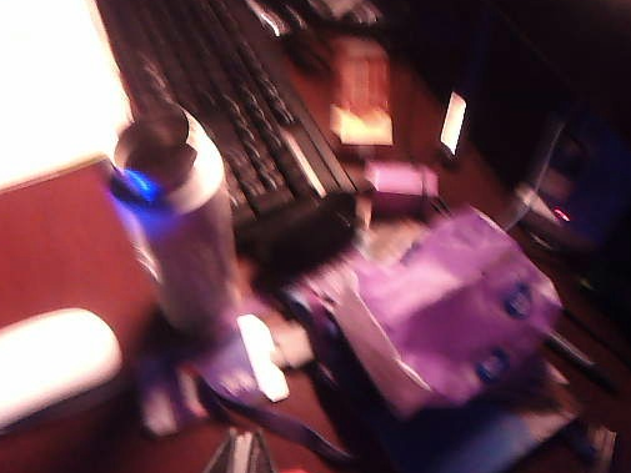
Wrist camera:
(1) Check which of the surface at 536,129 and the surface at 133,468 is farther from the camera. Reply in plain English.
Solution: The surface at 536,129, by depth.
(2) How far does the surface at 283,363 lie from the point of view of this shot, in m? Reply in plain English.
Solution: 0.449 metres.
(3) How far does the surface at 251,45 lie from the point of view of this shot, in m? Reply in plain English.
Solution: I'd estimate 0.593 metres.
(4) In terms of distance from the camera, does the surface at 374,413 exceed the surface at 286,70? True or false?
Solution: False
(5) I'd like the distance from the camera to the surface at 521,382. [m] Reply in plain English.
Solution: The surface at 521,382 sits about 0.438 metres away.
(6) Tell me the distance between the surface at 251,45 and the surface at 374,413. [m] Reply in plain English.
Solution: I'd say 0.388 metres.
